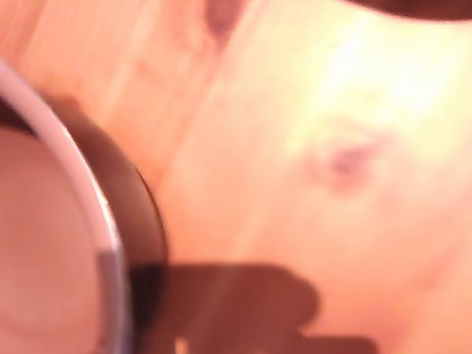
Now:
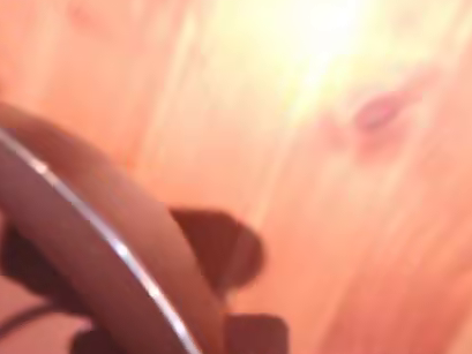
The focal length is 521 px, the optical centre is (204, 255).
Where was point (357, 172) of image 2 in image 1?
[329, 203]
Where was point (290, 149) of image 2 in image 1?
[280, 179]
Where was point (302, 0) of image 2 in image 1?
[300, 73]
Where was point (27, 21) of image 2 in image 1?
[106, 69]
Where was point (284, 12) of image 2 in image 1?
[286, 80]
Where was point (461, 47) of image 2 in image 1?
[416, 119]
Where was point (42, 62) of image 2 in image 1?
[112, 98]
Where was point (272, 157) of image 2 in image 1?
[267, 184]
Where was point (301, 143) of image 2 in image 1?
[289, 176]
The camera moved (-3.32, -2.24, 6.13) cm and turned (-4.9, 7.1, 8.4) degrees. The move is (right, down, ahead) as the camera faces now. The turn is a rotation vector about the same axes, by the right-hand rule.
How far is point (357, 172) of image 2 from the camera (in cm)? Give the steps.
Same point in image 1: (329, 203)
Lens distortion: small
Without the rotation = (329, 203) rotated by (4.9, -7.1, -8.4) degrees = (252, 146)
Parallax in x = 252 − 357 = -105 px
Pixels from centre = 252 − 204 = 48 px
Depth = (focal length × move right − pixels from centre × move ahead) ÷ parallax = (521 × (-3.32) − 48 × 6.13) ÷ (-105) = (-1729.72 − 294.24) ÷ (-105) = -2023.96 ÷ (-105) = 19.3 cm
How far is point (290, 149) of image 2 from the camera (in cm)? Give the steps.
Same point in image 1: (280, 179)
Lens distortion: small
Without the rotation = (280, 179) rotated by (4.9, -7.1, -8.4) degrees = (201, 128)
Parallax in x = 201 − 290 = -89 px
Pixels from centre = 201 − 204 = -3 px
Depth = (focal length × move right − pixels from centre × move ahead) ÷ parallax = (521 × (-3.32) − (-3) × 6.13) ÷ (-89) = (-1729.72 − (-18.39)) ÷ (-89) = -1711.33 ÷ (-89) = 19.2 cm
